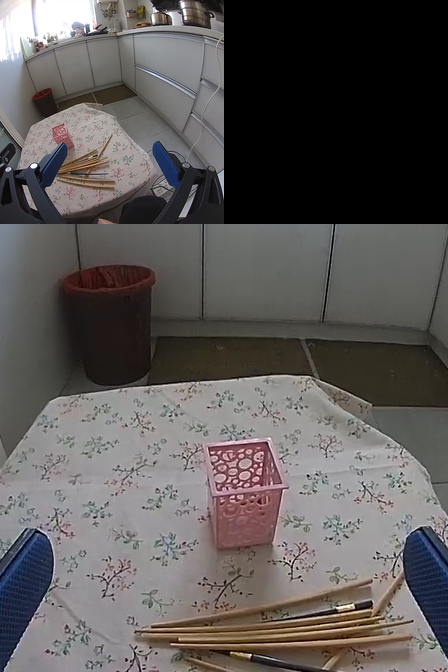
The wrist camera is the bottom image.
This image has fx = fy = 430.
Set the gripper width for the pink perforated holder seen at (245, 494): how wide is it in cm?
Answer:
7.6 centimeters
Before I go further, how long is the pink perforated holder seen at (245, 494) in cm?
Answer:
12.5 centimeters
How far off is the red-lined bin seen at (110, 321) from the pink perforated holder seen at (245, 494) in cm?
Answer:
82.3 centimeters
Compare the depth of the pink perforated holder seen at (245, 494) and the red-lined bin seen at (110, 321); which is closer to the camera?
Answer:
the pink perforated holder
